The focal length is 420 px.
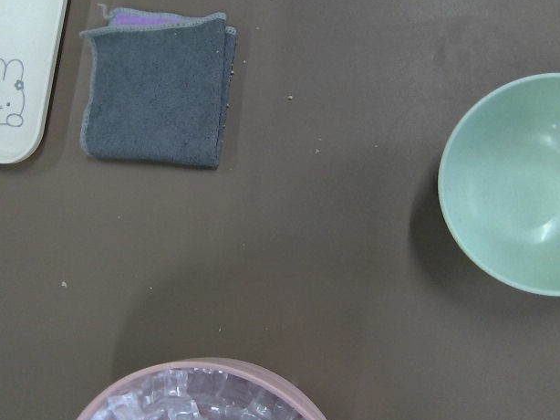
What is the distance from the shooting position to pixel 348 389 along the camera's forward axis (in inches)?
12.78

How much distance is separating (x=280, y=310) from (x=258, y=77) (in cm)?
19.4

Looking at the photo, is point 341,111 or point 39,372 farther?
point 39,372

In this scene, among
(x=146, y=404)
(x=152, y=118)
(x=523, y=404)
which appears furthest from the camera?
(x=152, y=118)

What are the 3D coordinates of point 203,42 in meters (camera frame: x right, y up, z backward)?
(-0.064, 0.140, -0.352)

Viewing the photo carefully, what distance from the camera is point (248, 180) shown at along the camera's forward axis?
350 mm

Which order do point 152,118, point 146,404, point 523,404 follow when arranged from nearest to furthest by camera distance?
point 146,404 < point 523,404 < point 152,118

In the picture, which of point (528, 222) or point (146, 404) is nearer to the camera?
point (146, 404)

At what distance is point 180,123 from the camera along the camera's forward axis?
13.90 inches

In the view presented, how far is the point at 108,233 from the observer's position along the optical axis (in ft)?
1.219

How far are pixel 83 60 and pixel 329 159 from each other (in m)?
0.245

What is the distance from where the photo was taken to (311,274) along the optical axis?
0.336m

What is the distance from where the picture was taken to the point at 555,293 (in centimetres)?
25.0

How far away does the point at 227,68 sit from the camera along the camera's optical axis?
1.163 ft

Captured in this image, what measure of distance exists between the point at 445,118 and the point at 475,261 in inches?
4.74

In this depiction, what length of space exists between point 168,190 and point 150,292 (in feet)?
0.292

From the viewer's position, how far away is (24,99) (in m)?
0.393

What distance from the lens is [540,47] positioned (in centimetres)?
31.4

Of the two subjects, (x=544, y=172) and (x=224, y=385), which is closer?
(x=224, y=385)

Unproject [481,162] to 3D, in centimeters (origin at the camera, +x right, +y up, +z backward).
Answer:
(14.3, 3.3, -30.1)

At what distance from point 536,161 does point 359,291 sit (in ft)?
0.522

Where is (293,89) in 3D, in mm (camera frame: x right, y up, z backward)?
(11, 99, -348)
